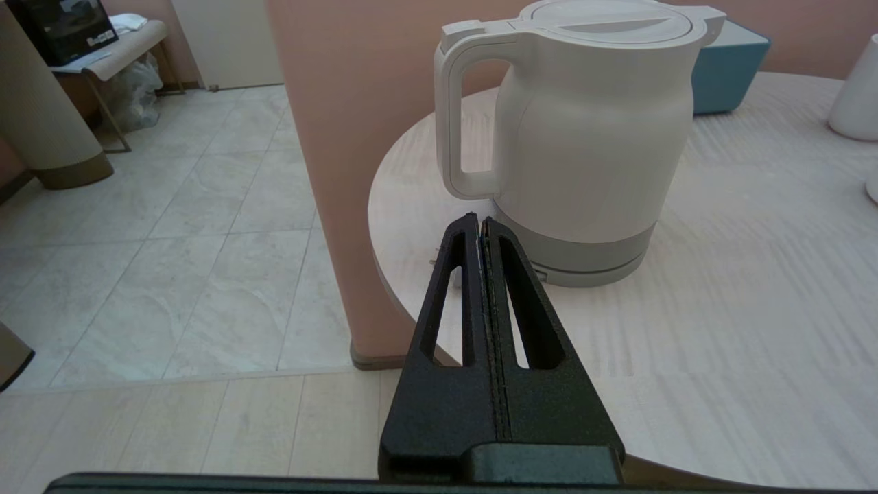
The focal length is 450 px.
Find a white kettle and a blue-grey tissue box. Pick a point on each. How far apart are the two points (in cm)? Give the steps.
White kettle: at (592, 122), depth: about 27.9 cm
Blue-grey tissue box: at (730, 57), depth: about 52.5 cm
Offset in the image plane: about 28.9 cm
Depth offset = 52.5 - 27.9 = 24.6 cm
Total distance = sqrt(offset in the image plane^2 + depth offset^2) = sqrt(28.9^2 + 24.6^2) = 38.0 cm
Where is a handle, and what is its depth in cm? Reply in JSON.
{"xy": [477, 42], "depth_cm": 27.4}
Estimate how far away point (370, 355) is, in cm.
123.1
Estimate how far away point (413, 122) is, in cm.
74.1
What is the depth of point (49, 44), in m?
1.776
